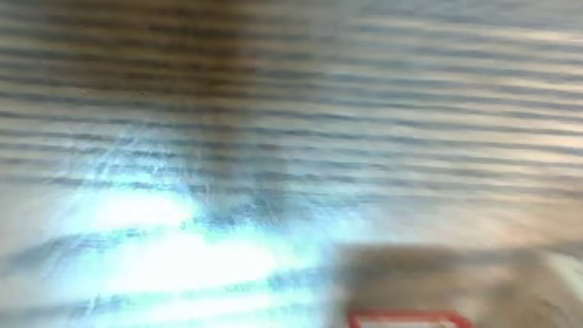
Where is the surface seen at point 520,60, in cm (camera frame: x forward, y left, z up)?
(10.3, -4.2, 1.9)

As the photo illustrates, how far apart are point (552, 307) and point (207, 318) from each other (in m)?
0.07

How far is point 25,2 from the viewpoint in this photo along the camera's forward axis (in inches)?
3.48

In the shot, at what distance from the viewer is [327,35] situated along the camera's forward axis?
0.318ft

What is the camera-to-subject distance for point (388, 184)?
11.2 cm

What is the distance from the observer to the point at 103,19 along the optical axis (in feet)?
0.30

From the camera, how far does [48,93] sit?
9.6 cm

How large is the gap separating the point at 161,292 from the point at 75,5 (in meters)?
0.06

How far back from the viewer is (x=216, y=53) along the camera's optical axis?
0.10 metres

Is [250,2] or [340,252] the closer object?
[250,2]

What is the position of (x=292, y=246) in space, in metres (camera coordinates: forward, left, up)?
(0.116, 0.000, -0.018)

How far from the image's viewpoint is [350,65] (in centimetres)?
10.0

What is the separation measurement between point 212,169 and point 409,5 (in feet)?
0.15

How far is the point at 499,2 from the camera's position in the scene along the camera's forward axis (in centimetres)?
9.8

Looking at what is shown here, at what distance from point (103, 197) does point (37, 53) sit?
0.03 meters

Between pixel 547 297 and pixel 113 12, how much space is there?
10.3cm

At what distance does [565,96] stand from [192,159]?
0.07 meters

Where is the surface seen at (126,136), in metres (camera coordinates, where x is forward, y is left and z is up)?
(0.101, 0.031, 0.005)

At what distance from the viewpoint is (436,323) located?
12.5cm
